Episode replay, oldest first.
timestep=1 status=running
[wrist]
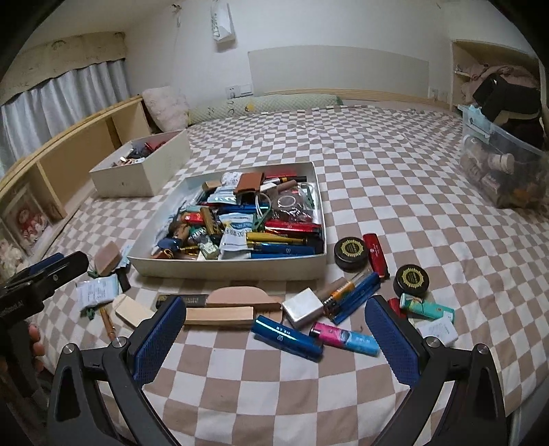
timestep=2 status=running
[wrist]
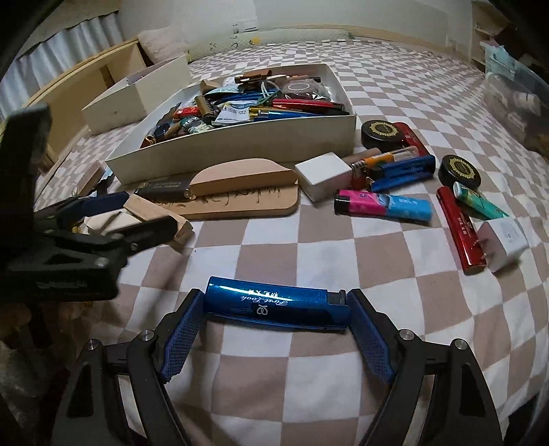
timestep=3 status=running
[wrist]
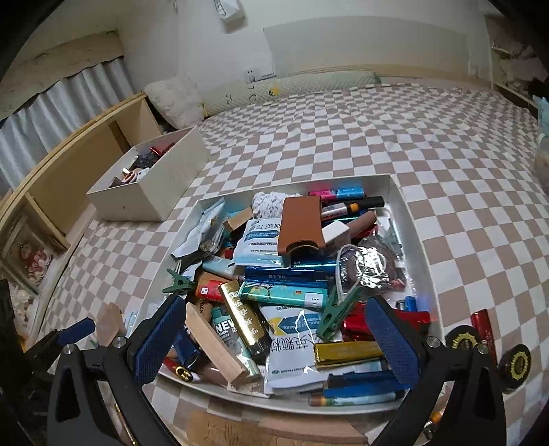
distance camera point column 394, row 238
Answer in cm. 22.6 centimetres
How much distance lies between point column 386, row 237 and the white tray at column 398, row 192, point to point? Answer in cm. 6.5 centimetres
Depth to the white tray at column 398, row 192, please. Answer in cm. 23.1 centimetres
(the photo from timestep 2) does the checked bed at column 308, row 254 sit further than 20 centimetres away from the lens No
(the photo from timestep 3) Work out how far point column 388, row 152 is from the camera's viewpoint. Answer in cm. 36.2 centimetres
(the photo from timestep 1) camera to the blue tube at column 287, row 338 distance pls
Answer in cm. 20.2 centimetres
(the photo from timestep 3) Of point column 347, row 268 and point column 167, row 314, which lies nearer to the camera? Point column 167, row 314
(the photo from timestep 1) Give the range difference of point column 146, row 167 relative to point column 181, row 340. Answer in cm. 26.1 centimetres
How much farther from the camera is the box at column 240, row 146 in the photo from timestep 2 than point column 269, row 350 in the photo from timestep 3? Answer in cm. 2.6 centimetres
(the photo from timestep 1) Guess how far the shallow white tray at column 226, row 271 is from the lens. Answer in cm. 26.9 centimetres
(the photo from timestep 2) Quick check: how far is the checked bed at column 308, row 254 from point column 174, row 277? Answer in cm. 9.7 centimetres
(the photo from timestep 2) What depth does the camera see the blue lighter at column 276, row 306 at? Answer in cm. 10.5 centimetres
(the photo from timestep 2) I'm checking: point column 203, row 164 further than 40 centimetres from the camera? No
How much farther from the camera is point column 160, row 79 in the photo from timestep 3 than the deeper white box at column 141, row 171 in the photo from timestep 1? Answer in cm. 41.1 centimetres
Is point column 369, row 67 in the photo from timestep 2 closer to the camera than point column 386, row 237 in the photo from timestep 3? No
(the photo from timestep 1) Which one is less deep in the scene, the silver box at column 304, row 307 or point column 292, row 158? The silver box at column 304, row 307
